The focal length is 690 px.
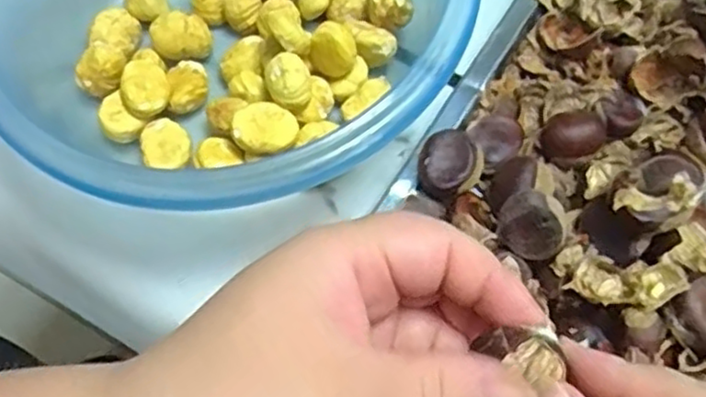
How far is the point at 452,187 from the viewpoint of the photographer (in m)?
0.294

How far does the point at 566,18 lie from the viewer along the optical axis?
344 mm

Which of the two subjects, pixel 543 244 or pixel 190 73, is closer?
pixel 543 244

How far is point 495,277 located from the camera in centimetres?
21.3

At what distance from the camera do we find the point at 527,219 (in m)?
0.278

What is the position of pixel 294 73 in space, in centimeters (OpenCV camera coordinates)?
(-2.6, -5.6, 31.0)

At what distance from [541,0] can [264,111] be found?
0.491 ft

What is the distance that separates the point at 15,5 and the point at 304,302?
0.944 ft

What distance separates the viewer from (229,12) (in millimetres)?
353

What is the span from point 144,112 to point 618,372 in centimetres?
23.4

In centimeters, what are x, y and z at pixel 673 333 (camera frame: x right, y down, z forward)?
(12.2, 5.1, 26.3)

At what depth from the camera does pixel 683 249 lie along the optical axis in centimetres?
27.7

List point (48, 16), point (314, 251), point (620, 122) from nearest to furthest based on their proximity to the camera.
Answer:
1. point (314, 251)
2. point (620, 122)
3. point (48, 16)

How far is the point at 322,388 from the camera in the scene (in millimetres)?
186

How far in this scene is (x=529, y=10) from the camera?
0.346 metres

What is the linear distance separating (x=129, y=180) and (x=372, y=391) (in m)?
0.127

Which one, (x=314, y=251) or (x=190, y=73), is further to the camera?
(x=190, y=73)

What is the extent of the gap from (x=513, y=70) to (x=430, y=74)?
86 millimetres

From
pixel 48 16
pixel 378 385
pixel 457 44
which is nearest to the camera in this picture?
pixel 378 385

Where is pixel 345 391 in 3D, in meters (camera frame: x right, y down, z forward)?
(-0.002, 0.052, 0.187)

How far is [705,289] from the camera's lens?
10.55 inches

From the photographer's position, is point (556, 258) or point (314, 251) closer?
point (314, 251)

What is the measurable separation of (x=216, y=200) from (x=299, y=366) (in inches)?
3.44
